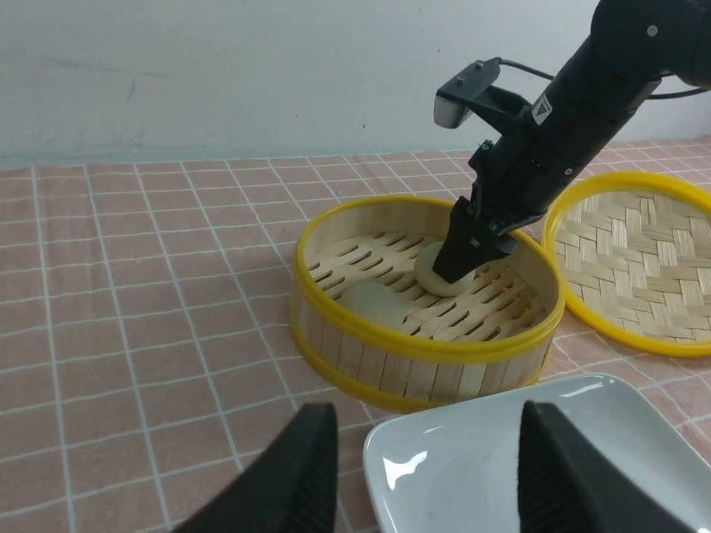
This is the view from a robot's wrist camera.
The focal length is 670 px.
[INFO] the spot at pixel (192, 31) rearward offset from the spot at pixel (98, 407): 0.236 meters.
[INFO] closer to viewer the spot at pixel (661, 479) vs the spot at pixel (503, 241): The spot at pixel (661, 479).
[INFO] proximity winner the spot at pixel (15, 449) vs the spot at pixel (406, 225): The spot at pixel (15, 449).
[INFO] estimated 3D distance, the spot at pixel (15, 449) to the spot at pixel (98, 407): 0.052 meters.
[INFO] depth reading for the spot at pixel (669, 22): 0.366 meters.
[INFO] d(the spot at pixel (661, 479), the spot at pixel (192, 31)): 0.581 meters.
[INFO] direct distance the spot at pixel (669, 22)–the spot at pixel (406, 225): 0.313 meters.
